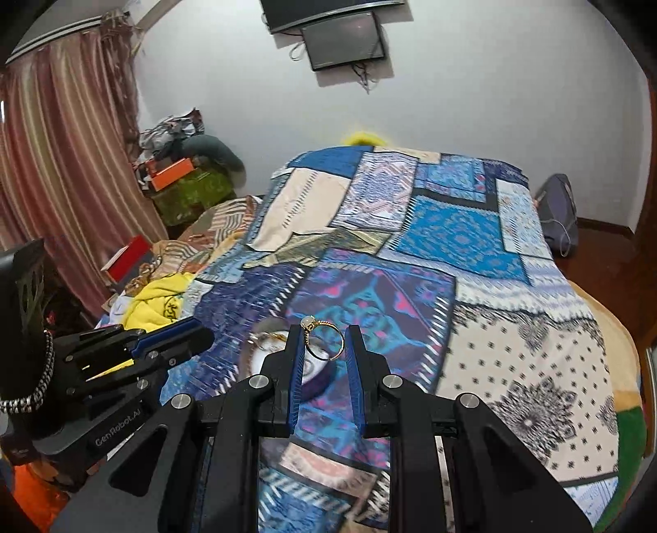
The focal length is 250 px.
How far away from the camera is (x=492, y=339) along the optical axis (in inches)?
8.76

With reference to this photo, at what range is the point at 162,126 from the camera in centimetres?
127.4

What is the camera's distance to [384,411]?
6.8cm

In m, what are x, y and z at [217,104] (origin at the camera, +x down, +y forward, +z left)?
(-1.155, 1.367, 0.711)

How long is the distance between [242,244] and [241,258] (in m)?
0.090

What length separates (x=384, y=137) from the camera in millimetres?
1248

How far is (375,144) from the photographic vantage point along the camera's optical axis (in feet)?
4.241

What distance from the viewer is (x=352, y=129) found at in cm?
127.3

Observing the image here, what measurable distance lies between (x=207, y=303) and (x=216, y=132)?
1.637 meters

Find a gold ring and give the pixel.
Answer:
(325,342)

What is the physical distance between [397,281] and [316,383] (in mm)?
163

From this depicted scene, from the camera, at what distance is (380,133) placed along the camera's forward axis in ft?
4.068

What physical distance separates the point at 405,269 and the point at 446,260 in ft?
0.361

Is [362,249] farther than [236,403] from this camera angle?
Yes

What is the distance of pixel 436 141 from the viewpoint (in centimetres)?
114.9

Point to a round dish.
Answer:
[263, 355]

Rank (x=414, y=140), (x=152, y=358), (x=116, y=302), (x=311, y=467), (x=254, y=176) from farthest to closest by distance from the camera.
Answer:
1. (x=254, y=176)
2. (x=414, y=140)
3. (x=116, y=302)
4. (x=311, y=467)
5. (x=152, y=358)

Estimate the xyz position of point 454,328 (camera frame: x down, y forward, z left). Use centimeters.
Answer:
(6.2, 24.3, -14.5)

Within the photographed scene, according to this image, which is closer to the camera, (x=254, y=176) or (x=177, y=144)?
(x=177, y=144)
